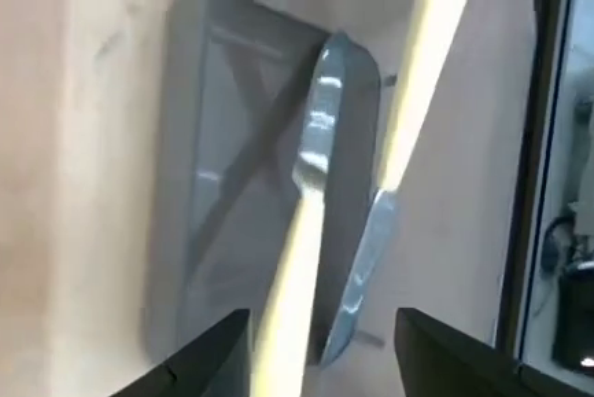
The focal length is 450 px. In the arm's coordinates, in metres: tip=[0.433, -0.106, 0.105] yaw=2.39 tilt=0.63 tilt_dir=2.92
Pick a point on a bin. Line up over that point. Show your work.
Bin: at (209, 179)
Spot straight below the gripper: (180, 280)
Offset right in the picture ≈ 0.012 m
Offset up in the picture ≈ 0.046 m
Picture right, in the arm's axes = (cos(yaw), sin(yaw)) = (cos(2.39), sin(2.39)) = (-0.731, 0.683)
Picture up, in the arm's axes = (-sin(yaw), cos(yaw)) = (-0.683, -0.731)
Move = offset right × picture right + offset up × picture up = 0.012 × (-0.731, 0.683) + 0.046 × (-0.683, -0.731) = (-0.040, -0.025) m
New position = tip + move = (0.433, -0.106) + (-0.040, -0.025) = (0.393, -0.131) m
Distance to move = √((-0.040)² + (-0.025)²) = 0.047 m
Lined up before moving (within 0.02 m)? 0.047 ≥ 0.02, so no
